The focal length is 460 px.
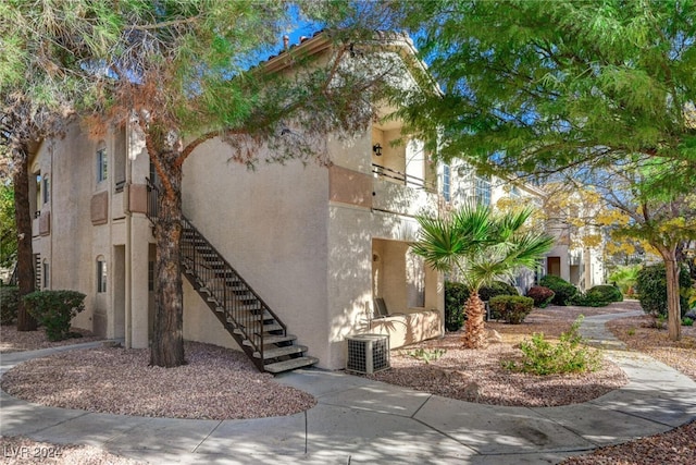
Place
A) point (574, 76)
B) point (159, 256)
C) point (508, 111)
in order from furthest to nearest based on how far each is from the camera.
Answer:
point (159, 256) → point (508, 111) → point (574, 76)

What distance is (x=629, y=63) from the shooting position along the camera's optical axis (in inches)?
194

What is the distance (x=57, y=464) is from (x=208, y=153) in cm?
915

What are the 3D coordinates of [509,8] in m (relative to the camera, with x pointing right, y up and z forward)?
(1.71, 2.37, 4.85)

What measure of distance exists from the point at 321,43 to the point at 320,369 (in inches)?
264

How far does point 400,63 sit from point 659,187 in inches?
189

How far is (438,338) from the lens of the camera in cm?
1352

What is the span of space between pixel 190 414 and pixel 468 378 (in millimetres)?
4992

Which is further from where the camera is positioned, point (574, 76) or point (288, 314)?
point (288, 314)

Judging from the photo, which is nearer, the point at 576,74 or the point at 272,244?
the point at 576,74

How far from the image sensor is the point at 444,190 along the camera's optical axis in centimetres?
1780

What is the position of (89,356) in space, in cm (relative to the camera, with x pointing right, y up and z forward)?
(-591, -284, 1047)

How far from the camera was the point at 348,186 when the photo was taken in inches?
403

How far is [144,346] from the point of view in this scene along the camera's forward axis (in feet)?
38.2

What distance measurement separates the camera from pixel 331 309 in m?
9.63

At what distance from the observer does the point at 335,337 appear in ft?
31.8

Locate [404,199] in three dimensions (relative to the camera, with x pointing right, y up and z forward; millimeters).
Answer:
(1526, 889, 12477)

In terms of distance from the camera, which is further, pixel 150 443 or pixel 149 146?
pixel 149 146

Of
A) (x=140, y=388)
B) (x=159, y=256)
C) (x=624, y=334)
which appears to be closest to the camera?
(x=140, y=388)

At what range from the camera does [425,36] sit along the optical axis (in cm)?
662

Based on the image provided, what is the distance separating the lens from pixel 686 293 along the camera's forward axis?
13.3 m

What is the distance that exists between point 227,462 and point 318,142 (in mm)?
5566

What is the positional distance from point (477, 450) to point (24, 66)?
22.7ft
